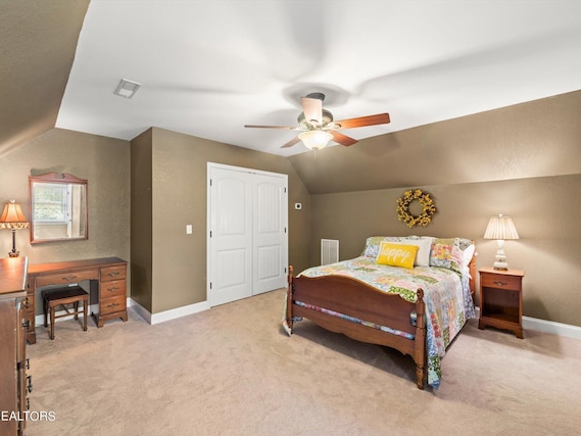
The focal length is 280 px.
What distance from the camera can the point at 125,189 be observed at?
405 centimetres

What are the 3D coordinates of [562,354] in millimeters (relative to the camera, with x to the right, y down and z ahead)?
(2624, 1322, 2709)

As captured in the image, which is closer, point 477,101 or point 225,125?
point 477,101

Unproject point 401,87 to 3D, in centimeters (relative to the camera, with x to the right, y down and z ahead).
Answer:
(96, -113, 242)

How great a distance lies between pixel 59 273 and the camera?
122 inches

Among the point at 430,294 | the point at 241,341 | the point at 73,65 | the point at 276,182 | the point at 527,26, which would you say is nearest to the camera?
the point at 527,26

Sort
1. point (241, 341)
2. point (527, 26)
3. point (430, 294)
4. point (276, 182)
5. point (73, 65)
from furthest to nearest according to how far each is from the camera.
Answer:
point (276, 182)
point (241, 341)
point (430, 294)
point (73, 65)
point (527, 26)

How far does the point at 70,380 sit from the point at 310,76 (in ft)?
10.4

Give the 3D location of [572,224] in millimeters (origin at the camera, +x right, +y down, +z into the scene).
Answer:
(3137, 68, 3121)

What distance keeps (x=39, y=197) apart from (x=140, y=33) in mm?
2860

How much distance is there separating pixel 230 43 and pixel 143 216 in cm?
271

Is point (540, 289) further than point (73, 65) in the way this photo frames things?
Yes

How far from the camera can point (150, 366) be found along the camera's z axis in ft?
8.30

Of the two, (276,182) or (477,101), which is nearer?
(477,101)

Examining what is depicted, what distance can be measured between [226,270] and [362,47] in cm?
340

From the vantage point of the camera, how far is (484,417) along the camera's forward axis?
189cm

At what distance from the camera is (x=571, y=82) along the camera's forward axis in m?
2.32

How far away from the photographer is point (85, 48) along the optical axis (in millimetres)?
1825

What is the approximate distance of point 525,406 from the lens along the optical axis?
1.99 m

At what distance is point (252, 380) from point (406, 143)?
3.32m

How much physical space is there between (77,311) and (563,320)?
5.73m

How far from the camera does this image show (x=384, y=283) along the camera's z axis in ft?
8.87

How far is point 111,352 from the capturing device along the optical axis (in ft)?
9.06
